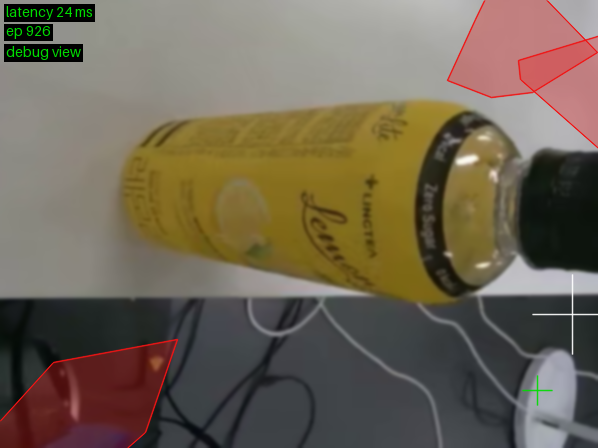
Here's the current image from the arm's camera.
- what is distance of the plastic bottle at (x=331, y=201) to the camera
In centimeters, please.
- 17.3 cm
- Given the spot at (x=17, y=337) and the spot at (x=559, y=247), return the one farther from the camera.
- The spot at (x=17, y=337)
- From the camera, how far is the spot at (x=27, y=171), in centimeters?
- 24.0 cm
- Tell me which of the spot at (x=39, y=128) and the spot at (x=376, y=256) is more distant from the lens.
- The spot at (x=39, y=128)
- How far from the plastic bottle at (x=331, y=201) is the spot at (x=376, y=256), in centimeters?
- 2.1 cm
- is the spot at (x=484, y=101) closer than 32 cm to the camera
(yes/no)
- No
